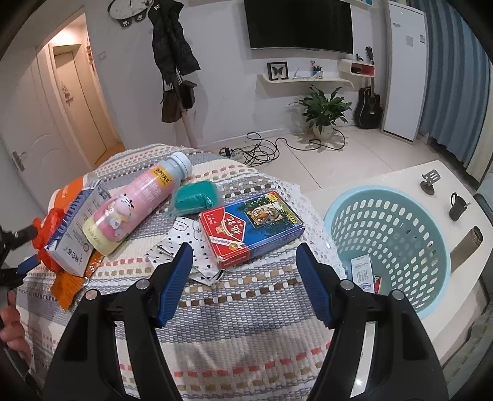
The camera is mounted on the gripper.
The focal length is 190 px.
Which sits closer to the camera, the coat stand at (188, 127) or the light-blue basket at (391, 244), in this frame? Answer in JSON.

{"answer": "light-blue basket"}

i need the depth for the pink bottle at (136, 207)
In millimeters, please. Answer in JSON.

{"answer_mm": 198}

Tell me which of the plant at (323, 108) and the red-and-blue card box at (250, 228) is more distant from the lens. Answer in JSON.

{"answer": "plant"}

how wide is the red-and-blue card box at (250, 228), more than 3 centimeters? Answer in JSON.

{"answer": true}

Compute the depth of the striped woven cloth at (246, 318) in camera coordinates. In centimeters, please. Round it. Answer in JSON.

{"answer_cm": 14}

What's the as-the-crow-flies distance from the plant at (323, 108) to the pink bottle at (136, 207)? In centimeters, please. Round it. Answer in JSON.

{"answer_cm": 165}

